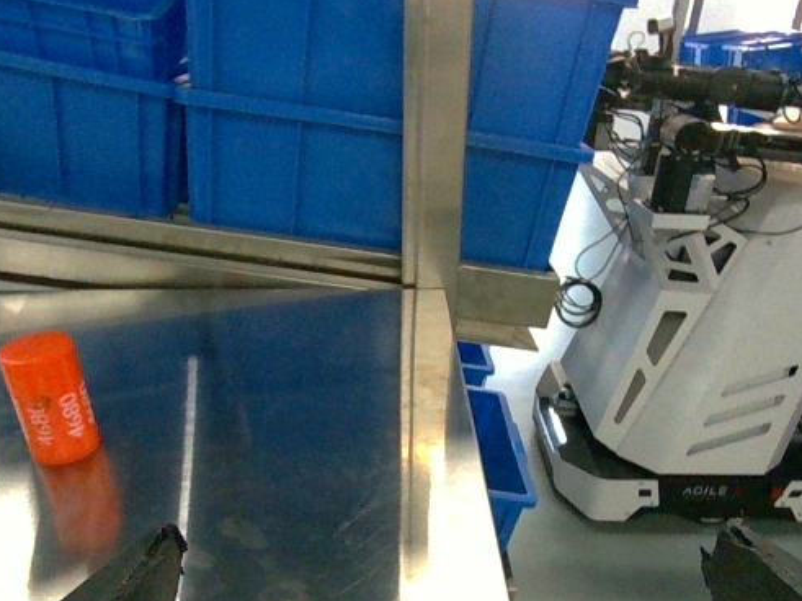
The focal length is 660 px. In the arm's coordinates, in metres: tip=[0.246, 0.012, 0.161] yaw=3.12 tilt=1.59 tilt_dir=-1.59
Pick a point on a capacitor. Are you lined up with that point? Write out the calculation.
Capacitor: at (51, 399)
Spot straight below the gripper: below the picture
Gap right in the picture ≈ -0.232 m
Gap up in the picture ≈ 0.299 m
Picture right, in the arm's axes = (cos(yaw), sin(yaw)) = (cos(3.12), sin(3.12)) = (-1.000, 0.022)
Picture up, in the arm's axes = (-sin(yaw), cos(yaw)) = (-0.022, -1.000)
Move = gap right × picture right + gap up × picture up = -0.232 × (-1.000, 0.022) + 0.299 × (-0.022, -1.000) = (0.225, -0.304) m
Target = tip + move = (0.246, 0.012) + (0.225, -0.304) = (0.471, -0.292) m
Distance to move = √(0.225² + (-0.304)²) = 0.378 m
Lined up (within 0.02 m)? 0.378 ≥ 0.02, so no
